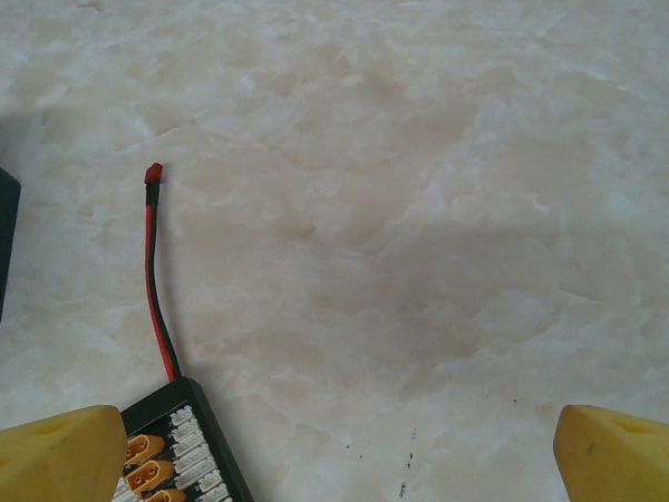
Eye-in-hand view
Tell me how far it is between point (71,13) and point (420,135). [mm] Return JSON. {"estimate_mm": 334}
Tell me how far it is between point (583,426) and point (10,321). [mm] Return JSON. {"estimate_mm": 311}
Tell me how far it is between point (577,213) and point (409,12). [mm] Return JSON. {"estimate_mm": 211}
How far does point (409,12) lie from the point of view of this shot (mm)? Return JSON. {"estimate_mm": 357}
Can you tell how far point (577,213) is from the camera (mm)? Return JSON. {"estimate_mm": 268}
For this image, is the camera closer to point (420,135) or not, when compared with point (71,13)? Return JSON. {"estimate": true}
